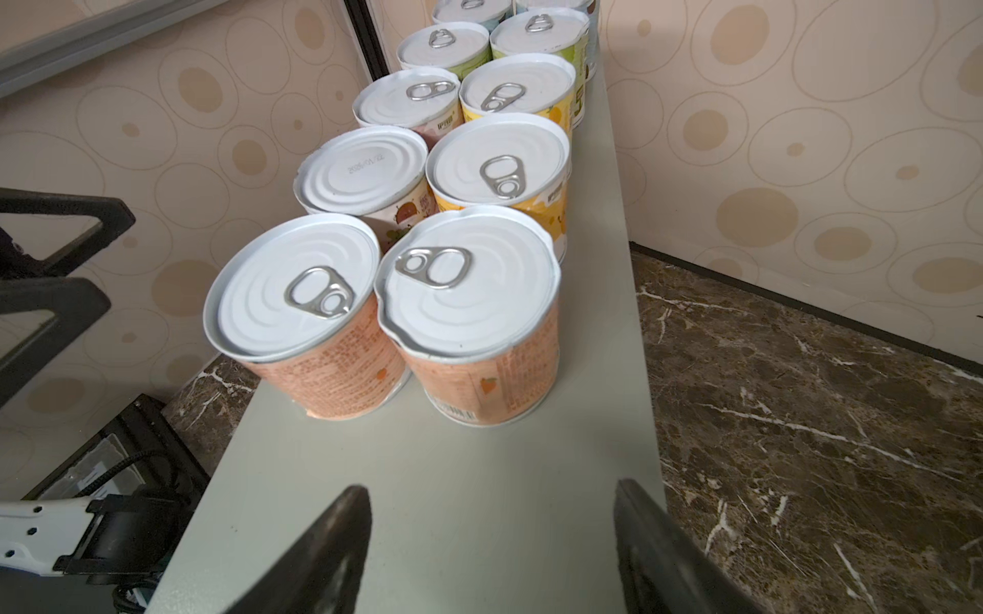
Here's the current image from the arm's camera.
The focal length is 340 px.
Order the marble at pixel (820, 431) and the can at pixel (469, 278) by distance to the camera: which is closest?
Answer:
can
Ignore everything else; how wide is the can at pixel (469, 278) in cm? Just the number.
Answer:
6
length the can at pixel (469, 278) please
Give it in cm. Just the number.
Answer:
9
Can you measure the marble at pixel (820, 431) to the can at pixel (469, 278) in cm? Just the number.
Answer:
57
